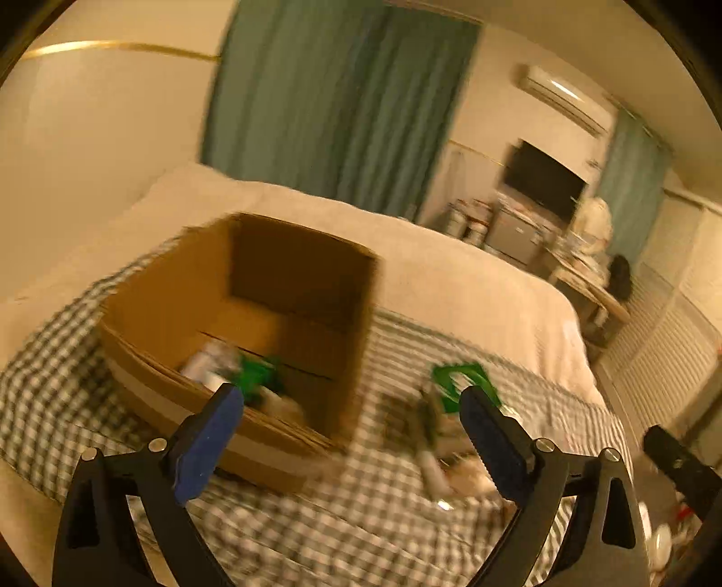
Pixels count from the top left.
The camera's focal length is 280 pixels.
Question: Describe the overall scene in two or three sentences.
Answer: A bedroom is seen from beside a bed with a cream cover and a checkered cloth, on which an open cardboard box and a few loose items rest. Dark gripper fingers show at the bottom of the view. In the background are green curtains, a dark screen, a wall-mounted air conditioner and a cluttered desk area.

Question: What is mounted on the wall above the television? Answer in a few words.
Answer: A white air conditioner

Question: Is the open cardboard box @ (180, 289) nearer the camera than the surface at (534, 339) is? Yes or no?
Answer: Yes

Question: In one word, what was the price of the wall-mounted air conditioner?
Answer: Unknown

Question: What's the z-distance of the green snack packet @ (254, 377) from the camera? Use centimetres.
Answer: 26.1 centimetres

